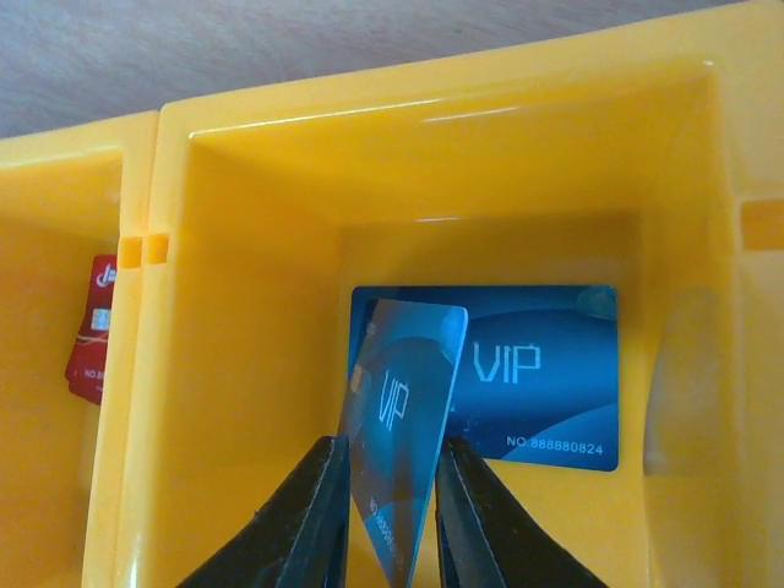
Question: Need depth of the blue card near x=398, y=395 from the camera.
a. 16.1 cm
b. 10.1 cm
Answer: b. 10.1 cm

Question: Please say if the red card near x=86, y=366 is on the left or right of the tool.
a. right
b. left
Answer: b. left

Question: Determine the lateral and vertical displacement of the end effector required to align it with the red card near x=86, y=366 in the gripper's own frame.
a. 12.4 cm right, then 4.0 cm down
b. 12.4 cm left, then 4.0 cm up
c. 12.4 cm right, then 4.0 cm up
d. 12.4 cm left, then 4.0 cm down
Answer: d. 12.4 cm left, then 4.0 cm down

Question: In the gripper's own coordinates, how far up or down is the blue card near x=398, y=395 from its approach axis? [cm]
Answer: 0.9 cm up

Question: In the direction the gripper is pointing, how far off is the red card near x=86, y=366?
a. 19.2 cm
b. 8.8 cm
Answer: b. 8.8 cm

